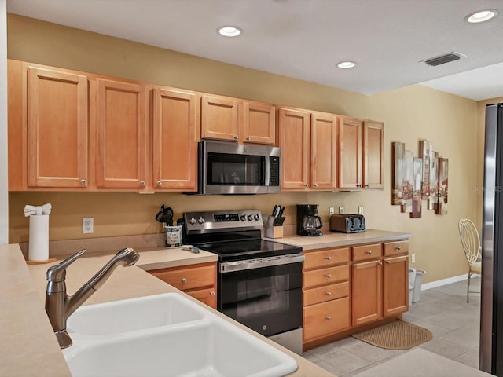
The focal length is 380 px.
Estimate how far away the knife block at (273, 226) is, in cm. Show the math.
Edges: (271, 215), (271, 238)
Real size ≈ 22.3 cm
Apparent size = 238 − 215 = 23 px
Distance = focal length × real size ÷ apparent size = 380 × 22.3 ÷ 23 = 368.4 cm
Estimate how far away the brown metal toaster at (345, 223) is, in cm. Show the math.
Edges: (329, 223), (365, 223)
Real size ≈ 39.3 cm
Apparent size = 365 − 329 = 36 px
Distance = focal length × real size ÷ apparent size = 380 × 39.3 ÷ 36 = 414.8 cm
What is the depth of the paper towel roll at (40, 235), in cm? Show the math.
Edges: (38, 214), (38, 262)
Real size ≈ 29.8 cm
Apparent size = 262 − 214 = 48 px
Distance = focal length × real size ÷ apparent size = 380 × 29.8 ÷ 48 = 235.9 cm
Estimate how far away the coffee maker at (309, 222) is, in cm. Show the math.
Edges: (309, 204), (309, 236)
Real size ≈ 32.7 cm
Apparent size = 236 − 204 = 32 px
Distance = focal length × real size ÷ apparent size = 380 × 32.7 ÷ 32 = 388.3 cm
